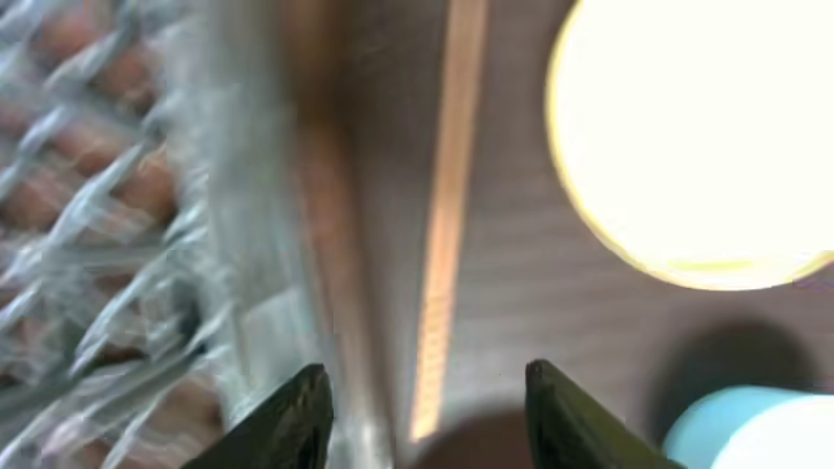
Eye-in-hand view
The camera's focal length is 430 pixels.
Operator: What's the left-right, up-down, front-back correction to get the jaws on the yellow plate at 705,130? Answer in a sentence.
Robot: Reaching the yellow plate at 705,130 means the fingers travel 16.2 centimetres to the right, 2.1 centimetres up and 17.0 centimetres forward.
